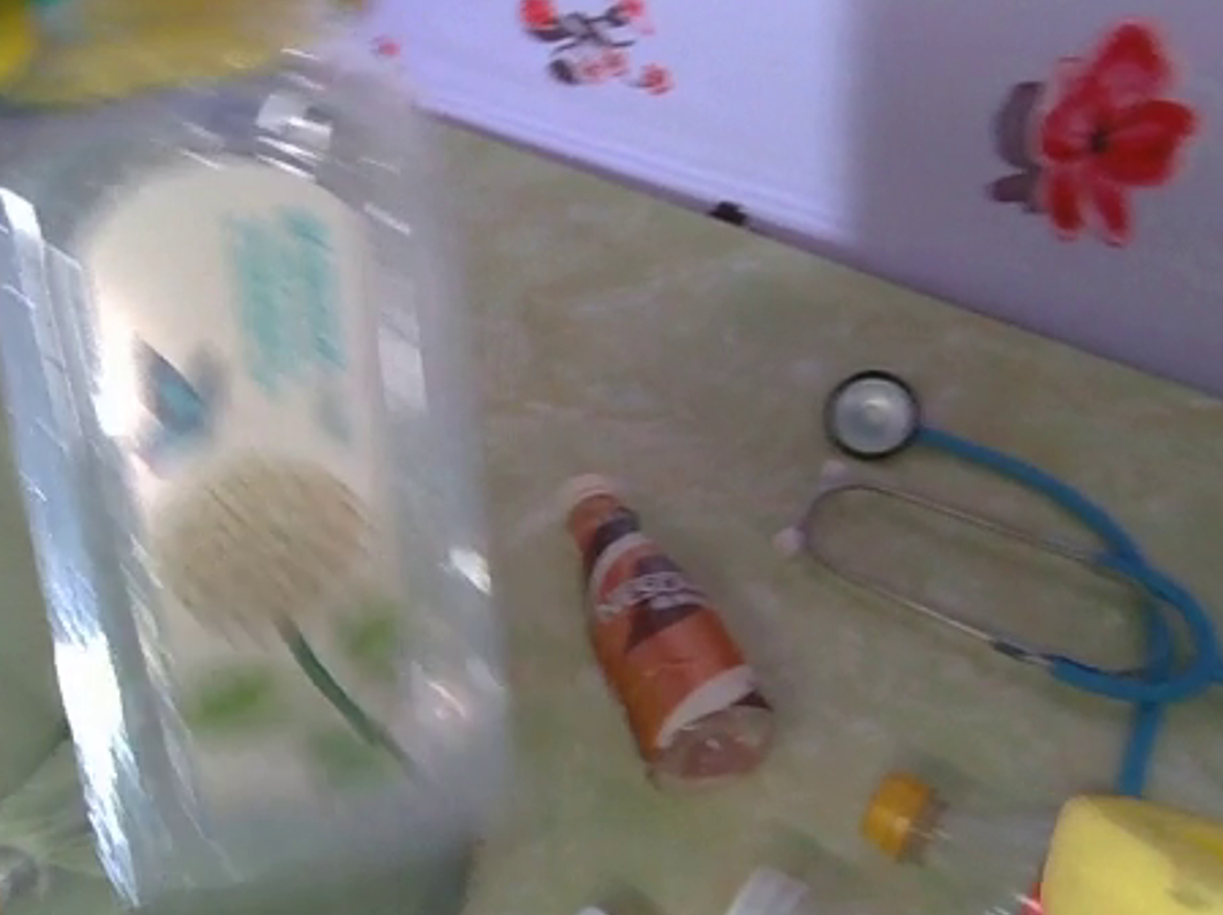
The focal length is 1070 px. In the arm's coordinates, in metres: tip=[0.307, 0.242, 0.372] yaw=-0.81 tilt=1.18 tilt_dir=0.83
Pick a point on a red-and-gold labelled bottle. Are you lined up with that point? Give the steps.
Red-and-gold labelled bottle: pixel (671, 663)
Going straight down, the gripper lands: below the image
Gap right in the image ≈ 0.019 m
Gap up in the image ≈ 0.188 m
Image right, in the arm's axes = (cos(yaw), sin(yaw)) = (cos(-0.81), sin(-0.81)) = (0.689, -0.724)
Image up, in the arm's axes = (-sin(yaw), cos(yaw)) = (0.724, 0.689)
Move = gap right × image right + gap up × image up = 0.019 × (0.689, -0.724) + 0.188 × (0.724, 0.689) = (0.149, 0.116) m
Goal = tip + move = (0.307, 0.242) + (0.149, 0.116) = (0.456, 0.358) m
Length of the move = √(0.149² + 0.116²) = 0.189 m
Lined up (within 0.02 m)? 0.189 ≥ 0.02, so no
